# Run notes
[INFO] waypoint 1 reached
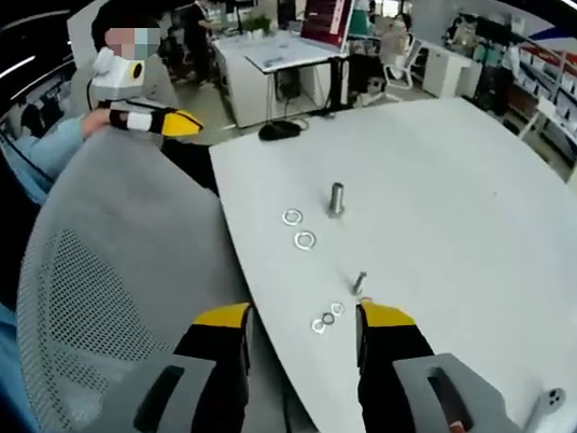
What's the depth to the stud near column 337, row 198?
36.6 cm
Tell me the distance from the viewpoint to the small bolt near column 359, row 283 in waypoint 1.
27.5 cm
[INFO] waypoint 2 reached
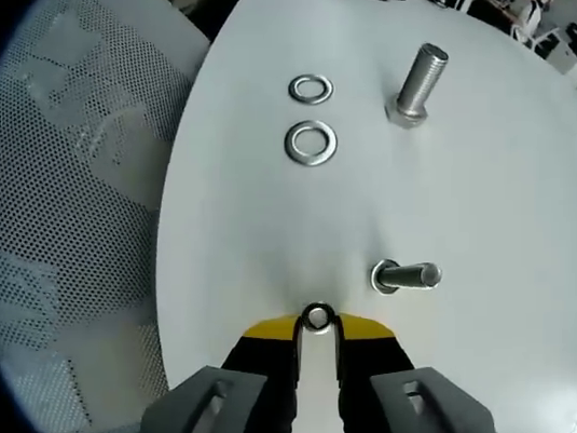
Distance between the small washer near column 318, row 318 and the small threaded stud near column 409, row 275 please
6.3 cm
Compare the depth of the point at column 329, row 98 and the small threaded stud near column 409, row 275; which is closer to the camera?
the small threaded stud near column 409, row 275
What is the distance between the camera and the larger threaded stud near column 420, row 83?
11.0 cm
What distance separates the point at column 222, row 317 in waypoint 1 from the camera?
9.1 cm
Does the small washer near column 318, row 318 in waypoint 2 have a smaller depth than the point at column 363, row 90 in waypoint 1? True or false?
true
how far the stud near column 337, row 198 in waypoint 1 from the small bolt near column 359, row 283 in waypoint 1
14.7 cm
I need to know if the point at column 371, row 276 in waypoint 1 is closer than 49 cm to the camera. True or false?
true
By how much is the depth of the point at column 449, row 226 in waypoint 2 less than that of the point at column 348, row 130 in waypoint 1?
45.5 cm
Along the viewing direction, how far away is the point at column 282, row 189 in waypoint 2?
14.6 cm
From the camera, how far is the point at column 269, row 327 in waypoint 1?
28.5 cm
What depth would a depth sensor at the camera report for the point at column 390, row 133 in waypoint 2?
14.9 cm
